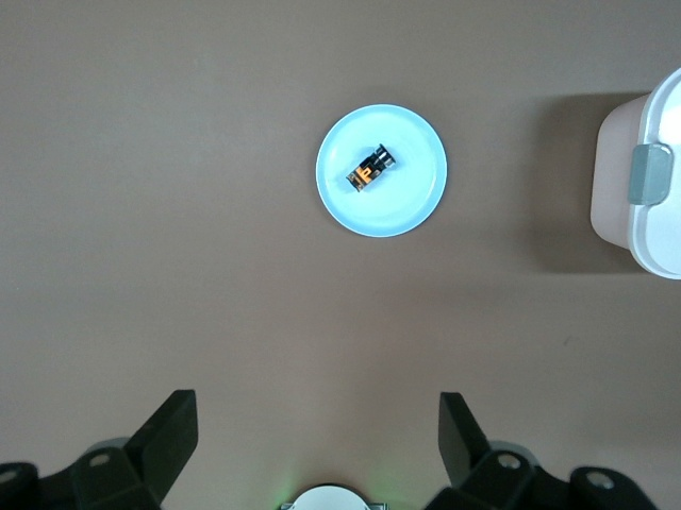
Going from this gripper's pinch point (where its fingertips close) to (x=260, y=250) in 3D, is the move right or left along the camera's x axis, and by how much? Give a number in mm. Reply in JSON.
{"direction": "left", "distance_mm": 117}

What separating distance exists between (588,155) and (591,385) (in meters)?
0.36

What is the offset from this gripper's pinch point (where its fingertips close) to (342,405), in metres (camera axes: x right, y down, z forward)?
(0.007, 0.178, 0.514)

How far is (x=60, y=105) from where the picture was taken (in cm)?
59.8

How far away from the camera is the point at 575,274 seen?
24.36 inches

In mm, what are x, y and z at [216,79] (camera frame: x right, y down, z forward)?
(-181, -256, 582)

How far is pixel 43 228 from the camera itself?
637 mm

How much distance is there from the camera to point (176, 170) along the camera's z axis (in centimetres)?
61.0

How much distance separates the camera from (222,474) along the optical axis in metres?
0.71

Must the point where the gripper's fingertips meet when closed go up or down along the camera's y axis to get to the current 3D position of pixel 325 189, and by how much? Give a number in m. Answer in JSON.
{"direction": "up", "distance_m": 0.163}

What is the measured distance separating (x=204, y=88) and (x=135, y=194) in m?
0.19

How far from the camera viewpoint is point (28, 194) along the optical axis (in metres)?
0.63

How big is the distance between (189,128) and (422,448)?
0.63 meters

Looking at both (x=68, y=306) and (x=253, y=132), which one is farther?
(x=68, y=306)

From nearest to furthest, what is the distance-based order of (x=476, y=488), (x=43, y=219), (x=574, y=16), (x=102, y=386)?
(x=476, y=488)
(x=574, y=16)
(x=43, y=219)
(x=102, y=386)

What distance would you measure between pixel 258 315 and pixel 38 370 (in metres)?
0.39

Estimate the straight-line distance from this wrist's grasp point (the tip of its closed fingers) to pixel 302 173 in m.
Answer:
0.48

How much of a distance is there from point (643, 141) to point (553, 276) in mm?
236

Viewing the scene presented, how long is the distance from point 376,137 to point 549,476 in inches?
20.82

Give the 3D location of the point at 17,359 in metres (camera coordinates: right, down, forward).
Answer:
(-0.545, 0.168, 0.683)

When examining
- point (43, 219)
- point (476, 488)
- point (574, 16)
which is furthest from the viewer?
point (43, 219)

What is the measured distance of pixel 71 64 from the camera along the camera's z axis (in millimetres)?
585

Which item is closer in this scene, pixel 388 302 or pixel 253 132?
pixel 253 132

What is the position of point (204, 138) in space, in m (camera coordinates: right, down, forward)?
(-0.203, -0.177, 0.599)

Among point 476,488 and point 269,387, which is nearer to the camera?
point 476,488

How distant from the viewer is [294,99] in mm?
583

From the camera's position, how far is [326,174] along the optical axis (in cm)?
59.5
